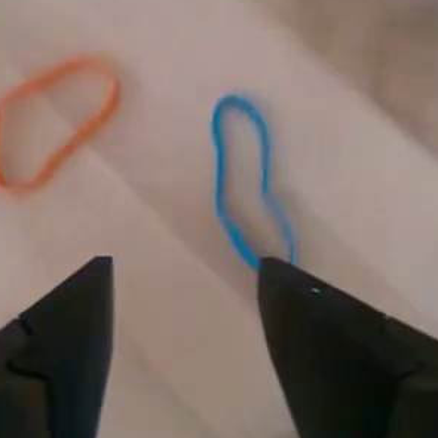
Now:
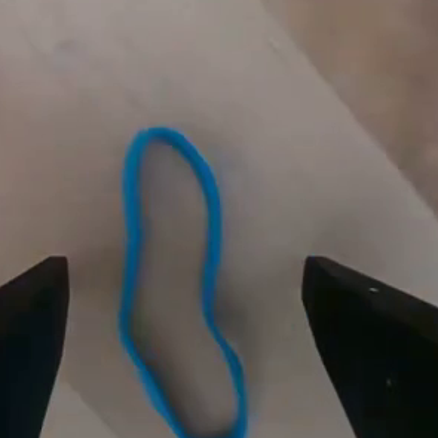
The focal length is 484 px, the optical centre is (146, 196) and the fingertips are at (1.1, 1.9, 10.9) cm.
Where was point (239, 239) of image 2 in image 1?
[281, 151]
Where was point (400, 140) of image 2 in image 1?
[373, 87]
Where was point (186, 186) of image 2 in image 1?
[247, 125]
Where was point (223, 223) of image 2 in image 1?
[270, 143]
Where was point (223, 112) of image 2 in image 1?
[264, 83]
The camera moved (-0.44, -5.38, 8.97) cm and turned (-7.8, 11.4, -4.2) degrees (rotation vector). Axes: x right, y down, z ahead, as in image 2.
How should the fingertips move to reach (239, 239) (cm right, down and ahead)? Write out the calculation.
In image 1: (281, 151)
Lens distortion: small
With the camera's turn undone = (281, 151) rotated by (7.8, -11.4, 4.2) degrees = (188, 92)
Parallax in y = 92 - 239 = -147 px
Pixels from centre = 92 - 196 = -104 px
Depth = (focal length · move down - pixels from centre · move ahead) / parallax = (484 · (-5.38) - (-104) · 8.97) / (-147) = (-2603.92 - (-932.88)) / (-147) = -1671.04 / (-147) = 11.4 cm
Right of the camera = (x - centre x) · depth / focal length = (239 - 146) · 11.4 / 484 = 2.2 cm
Down from the camera = (y - centre y) · depth / focal length = (239 - 196) · 11.4 / 484 = 1.0 cm
Offset = (right, down, depth) - fingertips = (2.2, 1.0, 11.4) - (1.1, 1.9, 10.9) = (1.1, -0.9, 0.5) cm
Would the fingertips close on that exact spot? maybe
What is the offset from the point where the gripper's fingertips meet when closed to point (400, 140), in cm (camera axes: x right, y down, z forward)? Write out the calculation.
In image 1: (373, 87)
Lens distortion: small
With the camera's turn undone = (373, 87) rotated by (7.8, -11.4, 4.2) degrees = (279, 39)
Parallax in x = 279 - 400 = -121 px
Pixels from centre = 279 - 146 = 133 px
Depth = (focal length · move right - pixels from centre · move ahead) / parallax = (484 · (-0.44) - 133 · 8.97) / (-121) = (-212.96 - 1193.01) / (-121) = -1405.97 / (-121) = 11.6 cm
Right of the camera = (x - centre x) · depth / focal length = (400 - 146) · 11.6 / 484 = 6.1 cm
Down from the camera = (y - centre y) · depth / focal length = (140 - 196) · 11.6 / 484 = -1.3 cm
Offset = (right, down, depth) - fingertips = (6.1, -1.3, 11.6) - (1.1, 1.9, 10.9) = (5.0, -3.2, 0.7) cm
Would the fingertips close on that exact spot? no
